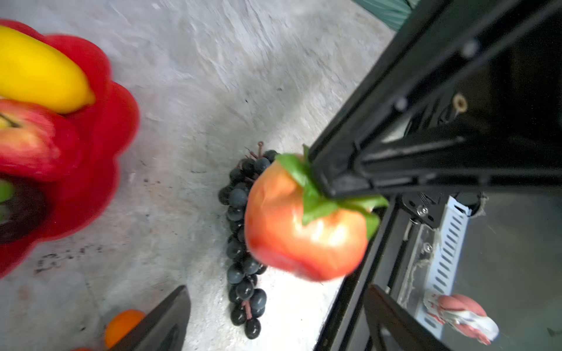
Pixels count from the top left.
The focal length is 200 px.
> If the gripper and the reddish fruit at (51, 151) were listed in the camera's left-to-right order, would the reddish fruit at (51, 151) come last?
No
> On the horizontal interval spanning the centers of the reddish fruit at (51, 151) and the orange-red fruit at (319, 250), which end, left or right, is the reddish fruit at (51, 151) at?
Left
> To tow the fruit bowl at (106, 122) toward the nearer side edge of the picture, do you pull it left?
Yes
